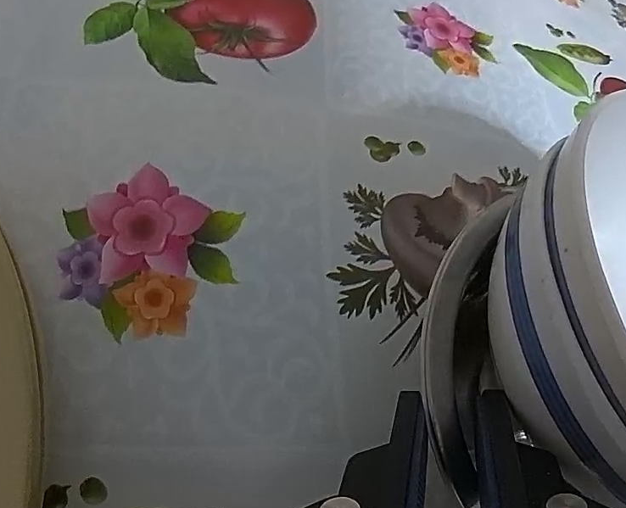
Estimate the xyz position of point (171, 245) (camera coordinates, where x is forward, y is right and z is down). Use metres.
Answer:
(0.158, -0.044, -0.003)

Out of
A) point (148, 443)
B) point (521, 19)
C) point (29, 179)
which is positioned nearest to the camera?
point (148, 443)

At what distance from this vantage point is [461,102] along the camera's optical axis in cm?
22.5

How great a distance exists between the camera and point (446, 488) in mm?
146

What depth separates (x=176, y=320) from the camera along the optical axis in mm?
149

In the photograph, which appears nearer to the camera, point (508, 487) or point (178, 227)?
point (508, 487)

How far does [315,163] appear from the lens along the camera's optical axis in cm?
18.7

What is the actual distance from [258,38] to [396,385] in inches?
5.87

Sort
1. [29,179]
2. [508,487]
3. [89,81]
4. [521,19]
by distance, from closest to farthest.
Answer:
[508,487]
[29,179]
[89,81]
[521,19]

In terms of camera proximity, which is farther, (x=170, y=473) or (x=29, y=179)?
(x=29, y=179)

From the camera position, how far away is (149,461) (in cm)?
12.9

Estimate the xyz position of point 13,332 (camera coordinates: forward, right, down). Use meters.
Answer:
(0.106, -0.070, 0.016)

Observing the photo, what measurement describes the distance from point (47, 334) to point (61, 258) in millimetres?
23

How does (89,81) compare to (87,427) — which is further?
(89,81)

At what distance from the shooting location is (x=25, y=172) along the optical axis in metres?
0.155

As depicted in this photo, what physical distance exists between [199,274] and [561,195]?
107mm

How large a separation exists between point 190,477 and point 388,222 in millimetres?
108

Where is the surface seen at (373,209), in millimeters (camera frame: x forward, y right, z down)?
(185, 21, -16)

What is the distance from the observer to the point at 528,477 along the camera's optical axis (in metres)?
0.078

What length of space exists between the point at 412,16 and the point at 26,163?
0.634 feet

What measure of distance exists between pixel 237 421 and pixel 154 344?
0.105 ft

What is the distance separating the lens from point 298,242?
6.72 inches

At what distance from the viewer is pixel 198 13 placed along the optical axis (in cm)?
20.6
